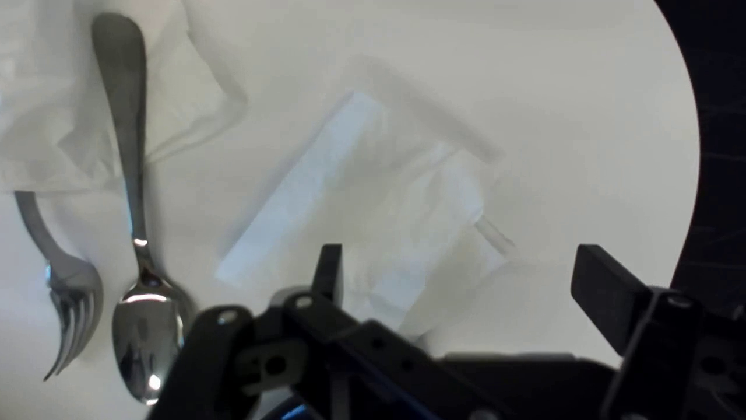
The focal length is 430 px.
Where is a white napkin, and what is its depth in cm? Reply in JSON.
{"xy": [384, 187], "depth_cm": 20.4}
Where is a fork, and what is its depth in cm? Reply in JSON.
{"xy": [73, 280], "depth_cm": 19.5}
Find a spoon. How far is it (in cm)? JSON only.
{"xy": [154, 311], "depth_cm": 20.0}
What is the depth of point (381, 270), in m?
0.22
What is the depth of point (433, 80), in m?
0.19
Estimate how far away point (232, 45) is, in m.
0.18
